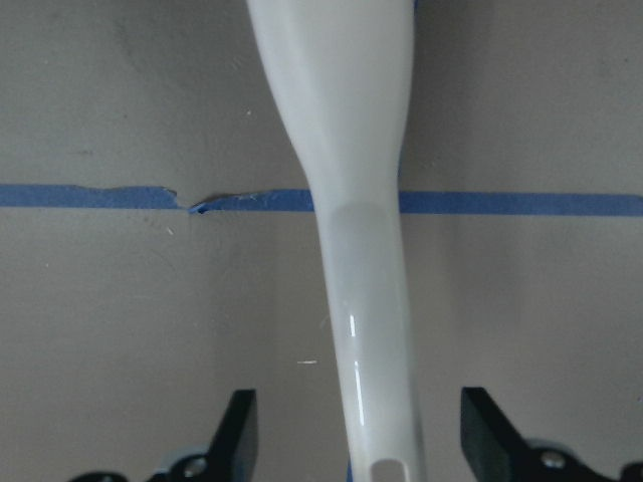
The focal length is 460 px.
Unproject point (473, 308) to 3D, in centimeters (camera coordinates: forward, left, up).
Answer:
(21.5, -6.8, -3.3)

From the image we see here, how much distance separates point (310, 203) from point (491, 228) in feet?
0.248

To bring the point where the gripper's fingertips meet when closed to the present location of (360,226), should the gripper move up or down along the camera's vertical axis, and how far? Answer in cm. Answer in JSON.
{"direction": "up", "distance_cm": 6.3}

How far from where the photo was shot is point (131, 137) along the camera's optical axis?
0.172m

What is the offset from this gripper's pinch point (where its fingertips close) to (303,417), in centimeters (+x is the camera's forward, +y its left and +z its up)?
(9.3, 2.4, -3.8)

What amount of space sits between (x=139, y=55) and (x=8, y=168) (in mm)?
72

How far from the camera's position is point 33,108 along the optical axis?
0.167 metres

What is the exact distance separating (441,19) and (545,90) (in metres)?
0.046

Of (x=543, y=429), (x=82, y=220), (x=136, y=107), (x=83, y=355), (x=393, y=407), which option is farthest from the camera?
(x=543, y=429)

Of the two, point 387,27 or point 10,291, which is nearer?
point 387,27

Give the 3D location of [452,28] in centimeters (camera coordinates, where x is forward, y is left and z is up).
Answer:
(15.2, -4.1, 6.9)

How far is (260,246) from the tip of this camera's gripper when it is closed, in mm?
78

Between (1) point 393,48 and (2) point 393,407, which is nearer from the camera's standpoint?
(1) point 393,48

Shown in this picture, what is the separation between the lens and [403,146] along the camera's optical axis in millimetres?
173

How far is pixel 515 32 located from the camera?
0.153 m

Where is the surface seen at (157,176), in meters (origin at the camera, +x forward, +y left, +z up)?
(0.180, 0.066, 0.024)

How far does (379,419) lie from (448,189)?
0.091 m

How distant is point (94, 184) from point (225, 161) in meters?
0.053

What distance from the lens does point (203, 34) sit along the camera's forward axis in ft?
0.505

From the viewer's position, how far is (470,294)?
0.211m

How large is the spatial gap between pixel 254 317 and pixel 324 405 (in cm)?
6.8

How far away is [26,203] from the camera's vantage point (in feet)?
0.610

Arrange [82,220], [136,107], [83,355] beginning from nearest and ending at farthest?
1. [136,107]
2. [82,220]
3. [83,355]

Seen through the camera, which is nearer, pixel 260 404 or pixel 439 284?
pixel 439 284

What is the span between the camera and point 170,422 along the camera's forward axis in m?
0.255

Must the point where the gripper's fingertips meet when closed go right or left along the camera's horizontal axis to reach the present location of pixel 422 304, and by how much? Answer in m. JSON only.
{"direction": "right", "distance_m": 0.033}

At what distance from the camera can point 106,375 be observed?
0.774 ft
